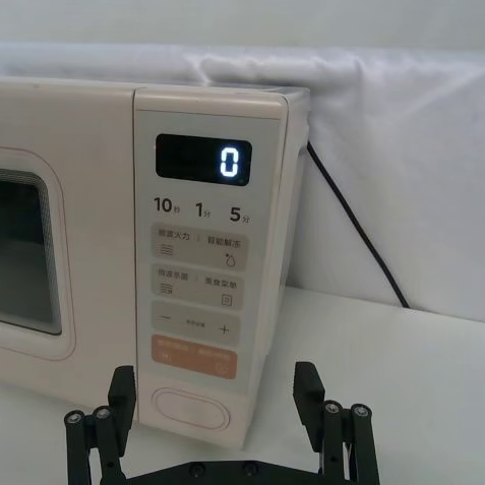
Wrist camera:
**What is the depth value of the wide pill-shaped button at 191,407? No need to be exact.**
About 28 centimetres

